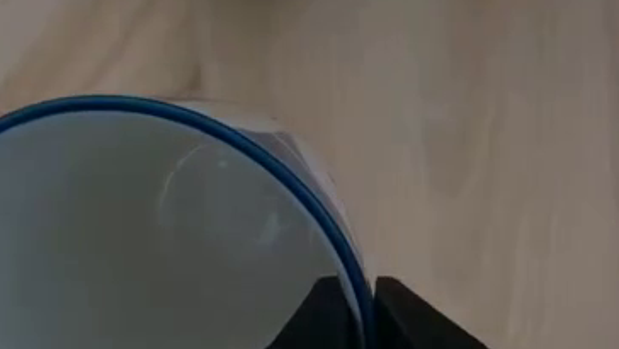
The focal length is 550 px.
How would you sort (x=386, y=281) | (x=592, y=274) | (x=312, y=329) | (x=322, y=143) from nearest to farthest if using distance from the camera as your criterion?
(x=312, y=329) < (x=386, y=281) < (x=322, y=143) < (x=592, y=274)

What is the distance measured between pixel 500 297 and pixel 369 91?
11.4cm

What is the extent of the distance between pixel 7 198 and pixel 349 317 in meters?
0.079

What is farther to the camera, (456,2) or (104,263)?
(456,2)

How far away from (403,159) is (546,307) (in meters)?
0.103

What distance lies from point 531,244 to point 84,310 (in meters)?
0.200

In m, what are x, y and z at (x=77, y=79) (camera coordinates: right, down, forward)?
(-0.108, -0.044, 0.260)

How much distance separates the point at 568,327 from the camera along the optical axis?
0.262 metres

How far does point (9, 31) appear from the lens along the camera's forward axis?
254 mm

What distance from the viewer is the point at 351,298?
0.299ft

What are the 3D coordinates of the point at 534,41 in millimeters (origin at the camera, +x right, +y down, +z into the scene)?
(102, -60, 252)

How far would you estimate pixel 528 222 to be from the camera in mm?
255

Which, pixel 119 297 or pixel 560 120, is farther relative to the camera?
pixel 560 120

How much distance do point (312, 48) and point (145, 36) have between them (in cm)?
8.8

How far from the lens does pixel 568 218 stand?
0.260 meters

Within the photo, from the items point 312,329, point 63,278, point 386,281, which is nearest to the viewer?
point 312,329

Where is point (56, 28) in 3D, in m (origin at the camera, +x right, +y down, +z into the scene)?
(-0.116, -0.067, 0.258)

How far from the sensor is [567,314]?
26.1 cm

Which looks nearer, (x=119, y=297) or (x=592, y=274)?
(x=119, y=297)

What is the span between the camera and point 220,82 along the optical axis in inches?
8.64

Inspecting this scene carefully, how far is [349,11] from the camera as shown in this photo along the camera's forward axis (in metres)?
0.232

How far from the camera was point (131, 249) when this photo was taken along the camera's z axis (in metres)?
0.155

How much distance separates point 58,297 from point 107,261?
0.66 inches
